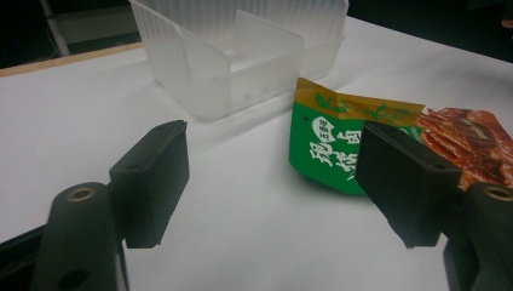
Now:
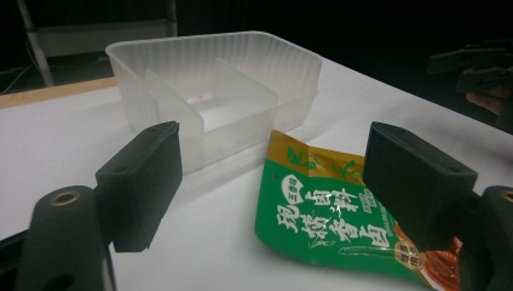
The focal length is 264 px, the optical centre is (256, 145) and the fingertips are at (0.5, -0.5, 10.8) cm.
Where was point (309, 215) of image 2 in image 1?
[343, 152]
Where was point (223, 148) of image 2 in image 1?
[249, 94]
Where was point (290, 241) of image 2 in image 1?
[327, 174]
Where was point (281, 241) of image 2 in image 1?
[318, 174]
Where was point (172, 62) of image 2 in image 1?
[193, 16]
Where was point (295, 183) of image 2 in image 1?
[326, 124]
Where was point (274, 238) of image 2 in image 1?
[310, 170]
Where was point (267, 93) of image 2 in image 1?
[292, 37]
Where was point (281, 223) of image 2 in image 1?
[315, 158]
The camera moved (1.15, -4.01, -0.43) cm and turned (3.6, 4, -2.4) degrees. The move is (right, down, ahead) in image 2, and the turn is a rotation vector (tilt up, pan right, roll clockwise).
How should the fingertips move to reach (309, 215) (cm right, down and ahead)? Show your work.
In image 1: (343, 152)
Lens distortion: small
Without the rotation = (343, 152) rotated by (-3.6, -4, 2.4) degrees = (323, 172)
Shift in y = 172 - 215 = -43 px
Pixels from centre = 172 - 145 = 27 px
Depth = (focal length · move down - pixels from centre · move ahead) / shift = (264 · (-4.01) - 27 · (-0.43)) / (-43) = (-1058.64 - (-11.61)) / (-43) = -1047.03 / (-43) = 24.3 cm
Right of the camera = (x - centre x) · depth / focal length = (309 - 256) · 24.3 / 264 = 4.9 cm
Down from the camera = (y - centre y) · depth / focal length = (215 - 145) · 24.3 / 264 = 6.4 cm
Offset = (right, down, depth) - fingertips = (4.9, 6.4, 24.3) - (0.5, -0.5, 10.8) = (4.4, 6.9, 13.5) cm
Between the fingers? no
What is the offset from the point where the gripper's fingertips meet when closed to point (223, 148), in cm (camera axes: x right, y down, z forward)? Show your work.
In image 1: (249, 94)
Lens distortion: small
Without the rotation = (249, 94) rotated by (-3.6, -4, 2.4) degrees = (232, 110)
Shift in y = 110 - 148 = -38 px
Pixels from centre = 110 - 145 = -35 px
Depth = (focal length · move down - pixels from centre · move ahead) / shift = (264 · (-4.01) - (-35) · (-0.43)) / (-38) = (-1058.64 - 15.05) / (-38) = -1073.69 / (-38) = 28.3 cm
Right of the camera = (x - centre x) · depth / focal length = (223 - 256) · 28.3 / 264 = -3.5 cm
Down from the camera = (y - centre y) · depth / focal length = (148 - 145) · 28.3 / 264 = 0.3 cm
Offset = (right, down, depth) - fingertips = (-3.5, 0.3, 28.3) - (0.5, -0.5, 10.8) = (-4.0, 0.8, 17.5) cm
Between the fingers? no
